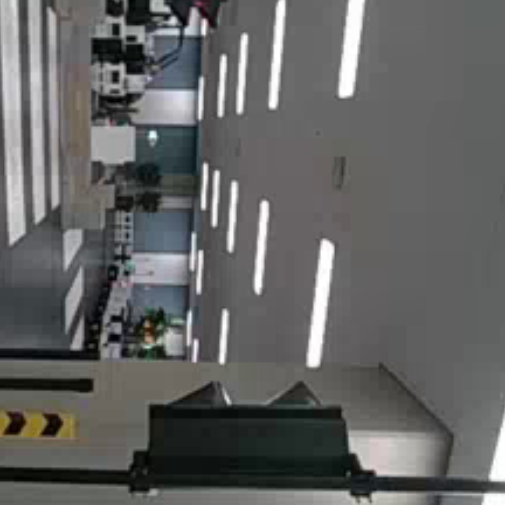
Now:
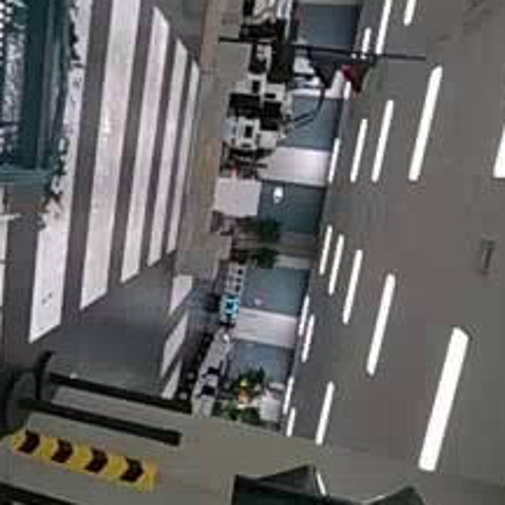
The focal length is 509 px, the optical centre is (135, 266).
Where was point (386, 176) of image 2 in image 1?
[249, 108]
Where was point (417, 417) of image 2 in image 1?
[301, 324]
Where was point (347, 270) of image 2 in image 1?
[225, 202]
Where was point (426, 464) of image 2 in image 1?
[313, 362]
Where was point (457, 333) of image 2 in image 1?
[324, 243]
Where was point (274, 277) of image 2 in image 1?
[161, 219]
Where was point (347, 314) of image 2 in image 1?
[231, 243]
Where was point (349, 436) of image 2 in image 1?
[247, 353]
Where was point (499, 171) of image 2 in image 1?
[342, 91]
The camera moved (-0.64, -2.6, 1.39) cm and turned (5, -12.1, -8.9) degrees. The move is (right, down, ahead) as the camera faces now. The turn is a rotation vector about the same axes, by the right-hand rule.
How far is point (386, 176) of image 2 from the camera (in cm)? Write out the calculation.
Match in image 1: (249, 108)
Lens distortion: small
Corrected for the turn = (249, 108) rotated by (-5, 12.1, 8.9) degrees = (387, 174)
Parallax in y = 174 - 176 = -2 px, too small to triangulate
Depth ~ 738.9 cm
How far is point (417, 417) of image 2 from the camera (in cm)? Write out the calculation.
Match in image 1: (301, 324)
Lens distortion: small
Corrected for the turn = (301, 324) rotated by (-5, 12.1, 8.9) degrees = (418, 415)
Parallax in y = 415 - 417 = -2 px, too small to triangulate
Depth ~ 443.7 cm
